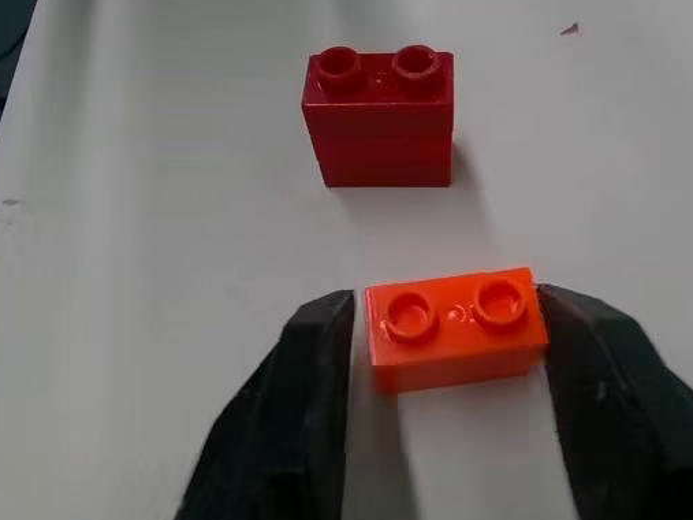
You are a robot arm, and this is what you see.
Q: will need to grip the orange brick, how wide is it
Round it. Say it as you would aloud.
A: two centimetres
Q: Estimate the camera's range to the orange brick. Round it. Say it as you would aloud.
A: ten centimetres
